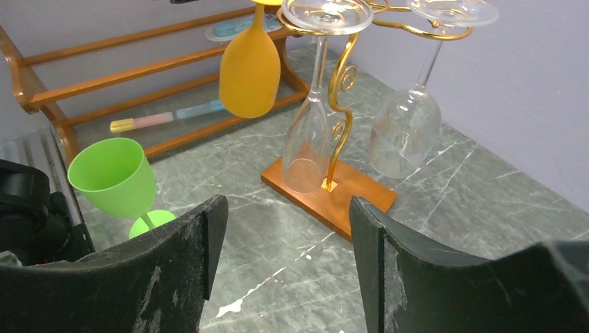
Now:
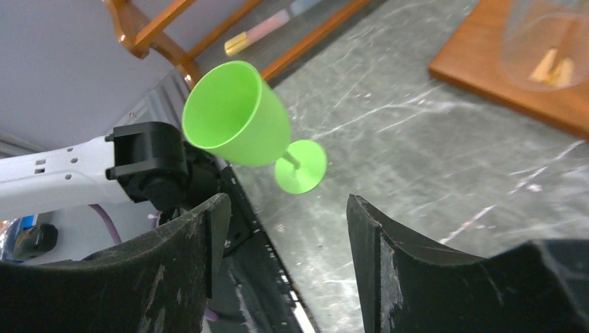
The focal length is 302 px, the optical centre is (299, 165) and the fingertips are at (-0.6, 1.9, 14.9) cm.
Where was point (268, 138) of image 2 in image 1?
[139, 195]
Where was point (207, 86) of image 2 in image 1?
[97, 149]
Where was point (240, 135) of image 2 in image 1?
[118, 187]
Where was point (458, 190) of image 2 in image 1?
[266, 256]
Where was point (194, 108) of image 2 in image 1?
[81, 162]
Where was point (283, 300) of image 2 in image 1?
out of view
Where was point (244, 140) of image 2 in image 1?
[120, 192]
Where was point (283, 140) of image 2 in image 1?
[148, 203]
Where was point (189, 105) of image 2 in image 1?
[78, 159]
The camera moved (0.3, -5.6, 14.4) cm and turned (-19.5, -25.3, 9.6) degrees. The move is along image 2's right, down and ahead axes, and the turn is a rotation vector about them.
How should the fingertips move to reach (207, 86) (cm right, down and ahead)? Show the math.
Match in image 1: (97, 149)
Lens distortion: small
Without the rotation = (97, 149) rotated by (19.5, 25.3, -9.6) degrees = (240, 72)
Disparity in x = 240 − 207 = 33 px
Pixels from centre = 240 − 299 = -59 px
Depth = (focal length × move right − pixels from centre × move ahead) / disparity = (302 × 0.3 − (-59) × 14.4) / 33 = (90.6 − (-849.6)) / 33 = 940.2 / 33 = 28.5 cm
Right of the camera = (x − centre x) × depth / focal length = (207 − 299) × 28.5 / 302 = -8.7 cm
Down from the camera = (y − centre y) × depth / focal length = (86 − 165) × 28.5 / 302 = -7.5 cm
From the fingertips = (right, down, depth) − fingertips = (-8.7, -7.5, 28.5) − (-0.6, 1.9, 14.9) = (-8.1, -9.4, 13.6) cm
Is that point where the fingertips would close? no
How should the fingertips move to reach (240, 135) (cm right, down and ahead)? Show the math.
Match in image 1: (118, 187)
Lens distortion: small
Without the rotation = (118, 187) rotated by (19.5, 25.3, -9.6) degrees = (265, 102)
Disparity in y = 102 − 135 = -33 px
Pixels from centre = 102 − 165 = -63 px
Depth = (focal length × move down − pixels from centre × move ahead) / disparity = (302 × (-5.6) − (-63) × 14.4) / (-33) = (-1691.2 − (-907.2)) / (-33) = -784 / (-33) = 23.8 cm
Right of the camera = (x − centre x) × depth / focal length = (240 − 299) × 23.8 / 302 = -4.6 cm
Down from the camera = (y − centre y) × depth / focal length = (135 − 165) × 23.8 / 302 = -2.4 cm
From the fingertips = (right, down, depth) − fingertips = (-4.6, -2.4, 23.8) − (-0.6, 1.9, 14.9) = (-4.0, -4.3, 8.9) cm
Is that point where the fingertips would close? no
